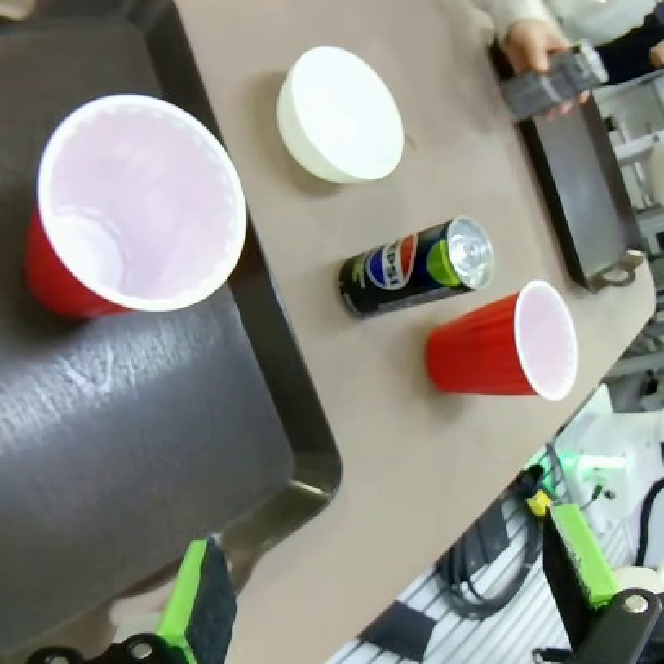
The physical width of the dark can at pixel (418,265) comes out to 0.048 m.
